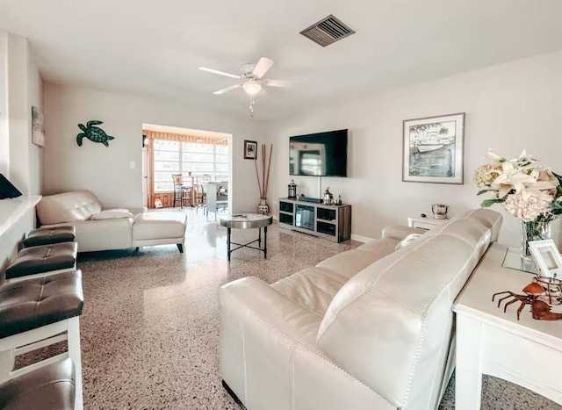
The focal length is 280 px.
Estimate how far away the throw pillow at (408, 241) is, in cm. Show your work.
Edges: (395, 248), (422, 234)
Physical size ≈ 21.2 cm
Apparent size = √((422 - 395)² + (248 - 234)²) = 30 px
Depth = focal length · physical size / apparent size = 280 · 21.2 / 30 = 197.9 cm
